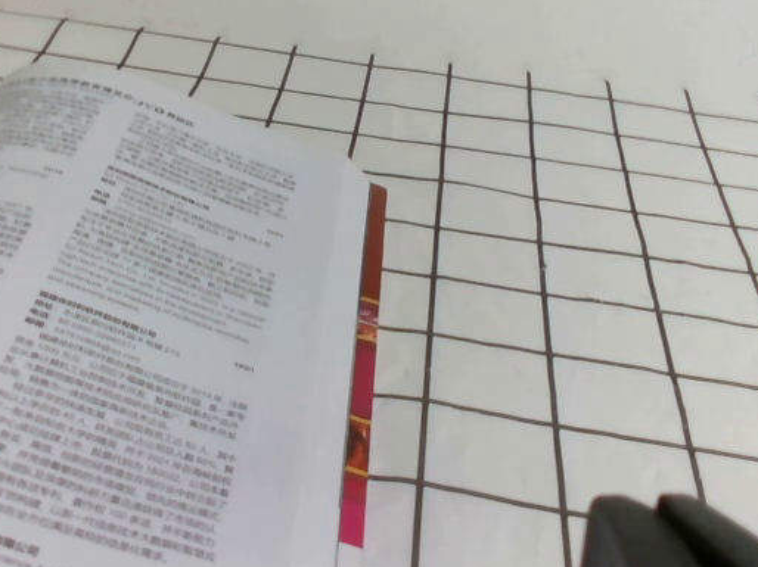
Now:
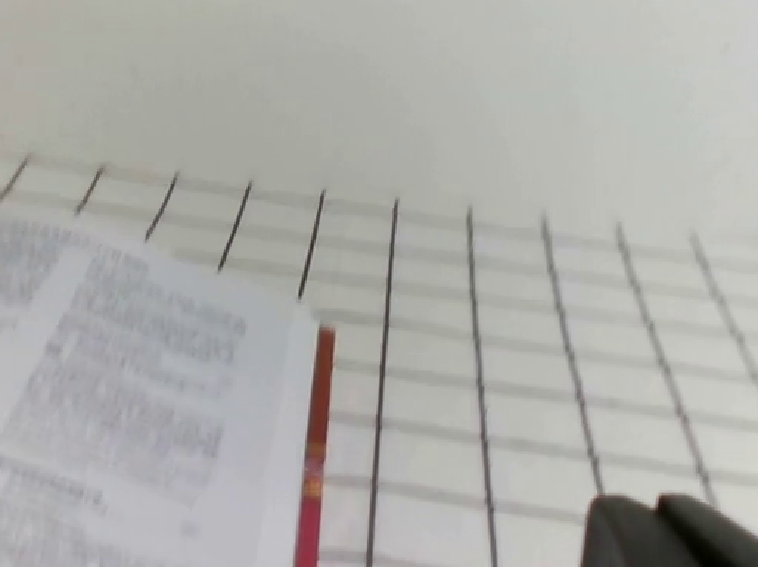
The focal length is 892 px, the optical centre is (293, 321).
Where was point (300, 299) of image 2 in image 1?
[350, 156]
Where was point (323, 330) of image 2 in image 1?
[375, 187]
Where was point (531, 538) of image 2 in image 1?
[593, 389]
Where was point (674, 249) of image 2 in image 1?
[745, 112]
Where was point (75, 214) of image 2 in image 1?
[116, 69]
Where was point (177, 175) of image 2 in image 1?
[220, 37]
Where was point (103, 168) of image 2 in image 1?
[143, 28]
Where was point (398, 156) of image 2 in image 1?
[454, 12]
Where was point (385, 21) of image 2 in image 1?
out of view
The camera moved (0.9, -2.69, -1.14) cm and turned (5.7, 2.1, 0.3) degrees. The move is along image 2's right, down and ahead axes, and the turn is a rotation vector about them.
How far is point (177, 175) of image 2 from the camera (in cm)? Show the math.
In image 1: (220, 37)
Lens distortion: small
Without the rotation = (220, 37) rotated by (-5.7, -2.1, -0.3) degrees = (188, 132)
Disparity in y = 132 − 175 = -43 px
Pixels from centre = 132 − 321 = -189 px
Depth = (focal length × move down − pixels from centre × move ahead) ÷ disparity = (892 × (-2.69) − (-189) × (-1.14)) ÷ (-43) = (-2399.48 − 215.46) ÷ (-43) = -2614.94 ÷ (-43) = 60.8 cm
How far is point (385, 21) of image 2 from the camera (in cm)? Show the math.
In image 1: out of view, so can't triangulate
Estimated depth ≈ 54.3 cm
